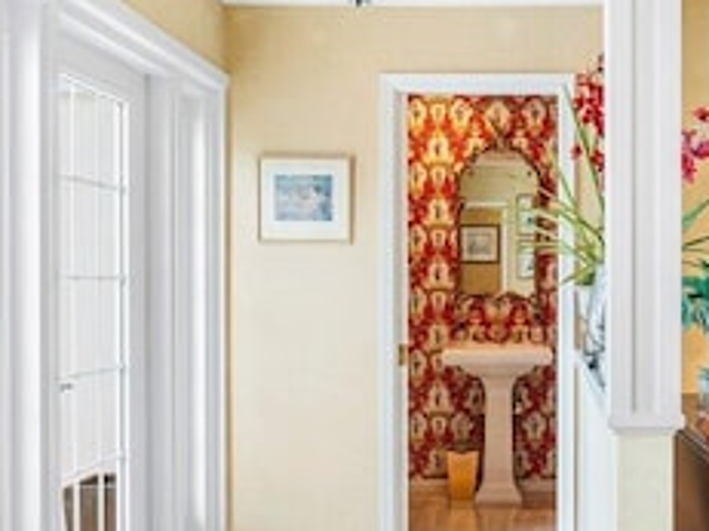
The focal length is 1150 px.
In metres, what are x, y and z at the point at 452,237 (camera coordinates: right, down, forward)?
(0.57, -0.16, 6.57)

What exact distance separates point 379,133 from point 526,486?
248 cm

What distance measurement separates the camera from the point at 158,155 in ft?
15.0

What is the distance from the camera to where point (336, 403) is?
4.94 m

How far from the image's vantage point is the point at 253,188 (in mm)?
4978

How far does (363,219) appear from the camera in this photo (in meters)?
4.94

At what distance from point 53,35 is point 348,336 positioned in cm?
193

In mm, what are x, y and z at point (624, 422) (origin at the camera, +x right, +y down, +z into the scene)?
(583, 339, 2417)

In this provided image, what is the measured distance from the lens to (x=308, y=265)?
4977 millimetres

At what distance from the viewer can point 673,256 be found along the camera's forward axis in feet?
7.95

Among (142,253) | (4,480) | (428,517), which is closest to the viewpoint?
(4,480)

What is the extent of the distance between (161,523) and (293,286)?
1.11m

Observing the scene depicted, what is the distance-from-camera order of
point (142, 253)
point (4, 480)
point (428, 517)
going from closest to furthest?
point (4, 480)
point (142, 253)
point (428, 517)

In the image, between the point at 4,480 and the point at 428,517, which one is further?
the point at 428,517

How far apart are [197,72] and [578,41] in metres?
1.57

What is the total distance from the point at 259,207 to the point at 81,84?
1.18 meters

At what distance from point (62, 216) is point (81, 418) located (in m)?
0.67

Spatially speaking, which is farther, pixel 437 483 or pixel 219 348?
pixel 437 483

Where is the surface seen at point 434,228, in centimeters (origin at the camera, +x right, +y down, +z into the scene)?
(47, -21, 659)

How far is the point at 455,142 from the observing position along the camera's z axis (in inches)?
257

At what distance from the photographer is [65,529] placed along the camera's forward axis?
12.6 ft

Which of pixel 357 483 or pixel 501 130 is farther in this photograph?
pixel 501 130

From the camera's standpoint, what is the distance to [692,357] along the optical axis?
594 cm
